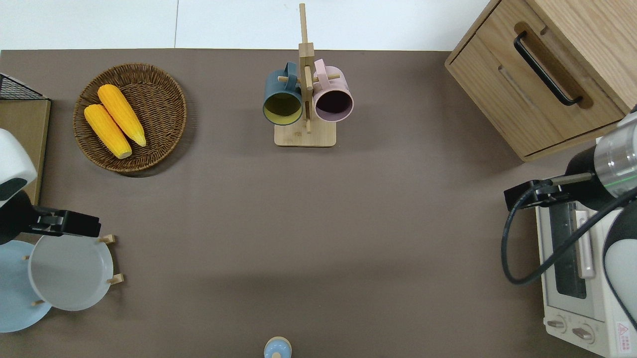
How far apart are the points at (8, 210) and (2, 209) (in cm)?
0.7
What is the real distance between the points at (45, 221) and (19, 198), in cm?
4.0
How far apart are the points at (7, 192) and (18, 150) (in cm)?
4.3
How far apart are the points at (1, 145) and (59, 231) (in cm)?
12.0
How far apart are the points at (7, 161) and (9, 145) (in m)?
0.019
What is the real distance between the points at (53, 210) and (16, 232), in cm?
5.9
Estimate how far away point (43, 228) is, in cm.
42.2
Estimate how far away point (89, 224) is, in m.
0.464
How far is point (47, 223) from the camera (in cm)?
41.9
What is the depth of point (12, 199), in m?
0.383
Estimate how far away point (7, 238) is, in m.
0.389
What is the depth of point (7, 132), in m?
0.361
